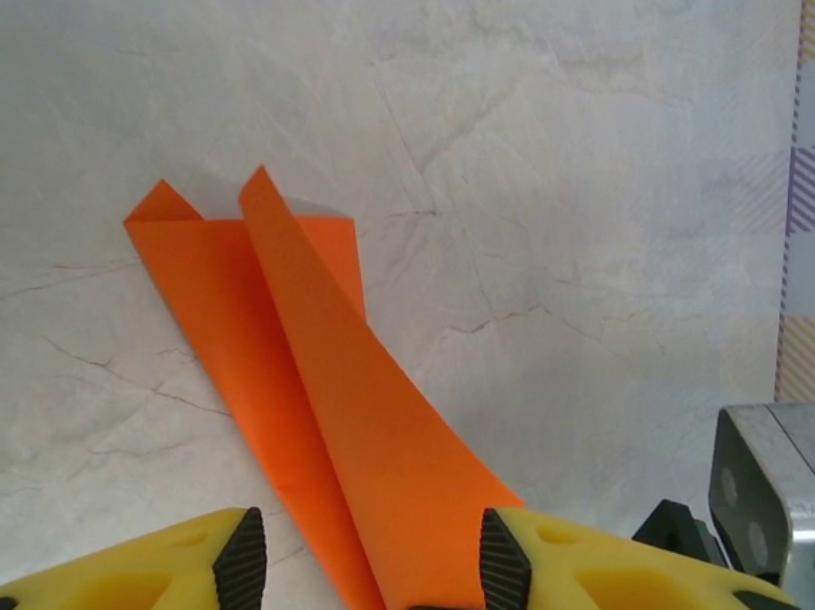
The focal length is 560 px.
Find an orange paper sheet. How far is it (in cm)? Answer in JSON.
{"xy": [386, 494], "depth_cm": 15.8}
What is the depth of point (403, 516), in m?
0.159
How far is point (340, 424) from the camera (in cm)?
15.6
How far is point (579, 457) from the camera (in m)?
0.300
